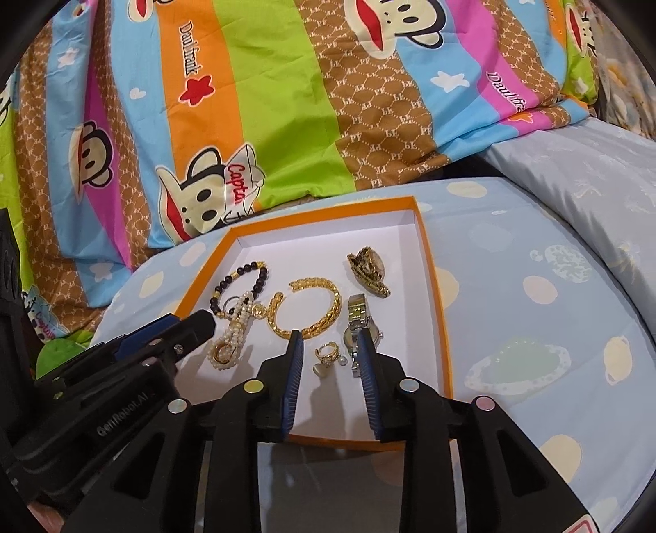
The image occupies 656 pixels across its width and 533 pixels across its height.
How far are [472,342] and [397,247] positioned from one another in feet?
0.367

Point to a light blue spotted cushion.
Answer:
(533, 328)

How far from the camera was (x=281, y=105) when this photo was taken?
1.075 feet

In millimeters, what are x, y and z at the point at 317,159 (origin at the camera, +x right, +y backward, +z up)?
(-18, -342, 168)

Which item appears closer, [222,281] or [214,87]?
[222,281]

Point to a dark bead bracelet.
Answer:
[242,282]

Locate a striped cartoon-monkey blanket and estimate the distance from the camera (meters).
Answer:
[286, 102], 0.325 meters

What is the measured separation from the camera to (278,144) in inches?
13.79

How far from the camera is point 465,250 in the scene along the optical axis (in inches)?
7.74

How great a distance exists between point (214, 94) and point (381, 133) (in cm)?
29.7

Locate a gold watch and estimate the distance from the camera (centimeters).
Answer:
(369, 270), 19.6 centimeters

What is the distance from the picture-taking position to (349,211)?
249 millimetres

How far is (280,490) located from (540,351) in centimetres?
17.7

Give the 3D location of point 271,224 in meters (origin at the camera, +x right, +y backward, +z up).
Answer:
(-0.065, -0.274, 0.056)

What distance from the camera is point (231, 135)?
34.6 cm

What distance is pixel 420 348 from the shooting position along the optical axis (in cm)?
14.8

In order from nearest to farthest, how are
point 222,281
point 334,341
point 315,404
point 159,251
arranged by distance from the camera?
point 315,404 < point 334,341 < point 222,281 < point 159,251

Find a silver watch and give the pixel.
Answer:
[358,323]

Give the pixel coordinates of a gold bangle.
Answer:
(308, 308)

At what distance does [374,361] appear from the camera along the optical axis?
9.4 centimetres

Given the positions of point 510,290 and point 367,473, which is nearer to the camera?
point 367,473

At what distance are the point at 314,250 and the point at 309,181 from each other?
0.159 meters

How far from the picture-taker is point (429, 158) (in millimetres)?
322
